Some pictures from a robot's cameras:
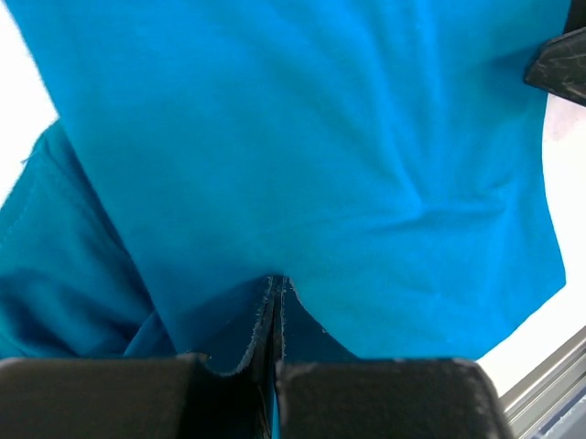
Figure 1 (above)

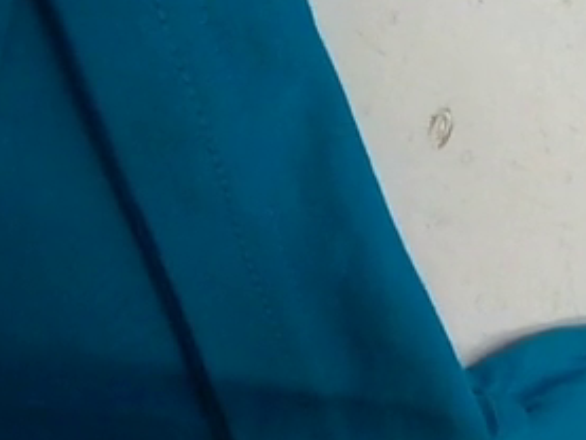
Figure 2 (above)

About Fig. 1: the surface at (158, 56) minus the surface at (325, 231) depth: -4.3 cm
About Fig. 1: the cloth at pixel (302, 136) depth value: 13.7 cm
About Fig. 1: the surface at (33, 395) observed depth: 3.1 cm
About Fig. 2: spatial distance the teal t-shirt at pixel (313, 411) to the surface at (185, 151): 5.5 cm
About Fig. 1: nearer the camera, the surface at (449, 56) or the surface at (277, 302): the surface at (277, 302)
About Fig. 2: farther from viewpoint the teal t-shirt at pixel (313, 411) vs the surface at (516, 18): the surface at (516, 18)
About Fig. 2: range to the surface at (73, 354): 12.8 cm
